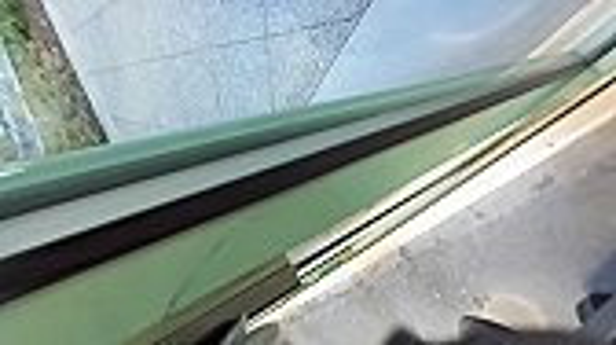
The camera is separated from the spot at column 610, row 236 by 79.1 cm.
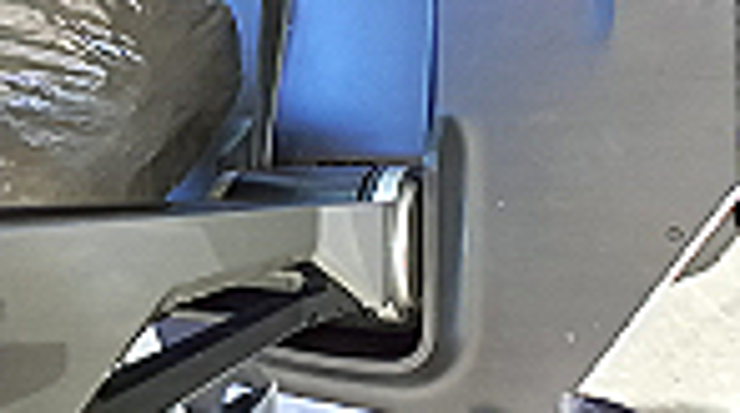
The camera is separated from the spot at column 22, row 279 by 12.3 cm.
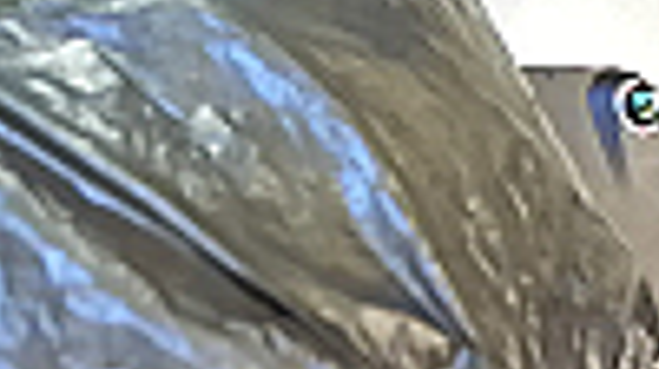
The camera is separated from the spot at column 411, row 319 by 12.7 cm.
